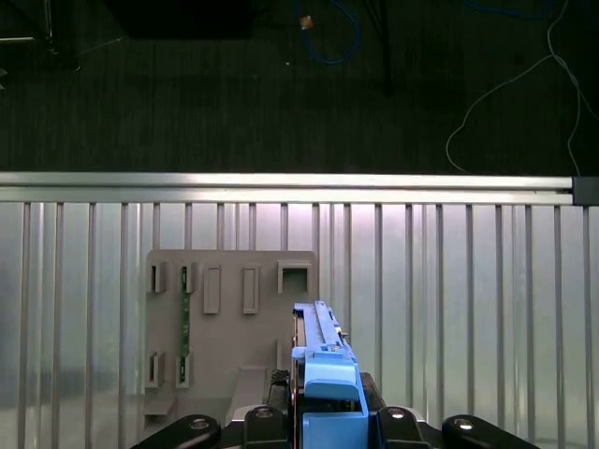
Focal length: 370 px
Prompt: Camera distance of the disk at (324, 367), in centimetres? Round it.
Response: 12 centimetres.

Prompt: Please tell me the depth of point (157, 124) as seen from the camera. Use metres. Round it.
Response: It's roughly 1.26 metres from the lens.

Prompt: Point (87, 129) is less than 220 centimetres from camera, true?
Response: Yes

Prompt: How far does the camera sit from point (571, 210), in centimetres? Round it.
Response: Depth: 49 centimetres.

